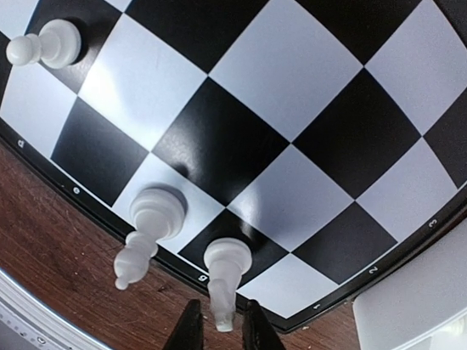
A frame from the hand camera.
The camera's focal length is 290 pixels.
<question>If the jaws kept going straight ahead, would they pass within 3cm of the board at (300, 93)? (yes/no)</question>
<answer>no</answer>
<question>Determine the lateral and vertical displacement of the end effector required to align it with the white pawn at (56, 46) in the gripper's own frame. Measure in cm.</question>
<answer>Left by 4.9cm, up by 8.9cm.</answer>
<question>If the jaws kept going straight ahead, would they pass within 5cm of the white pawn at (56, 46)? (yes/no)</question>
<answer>no</answer>
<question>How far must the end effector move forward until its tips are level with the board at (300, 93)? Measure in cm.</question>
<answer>1.6cm.</answer>
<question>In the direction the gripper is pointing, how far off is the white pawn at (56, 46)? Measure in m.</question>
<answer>0.016m.</answer>
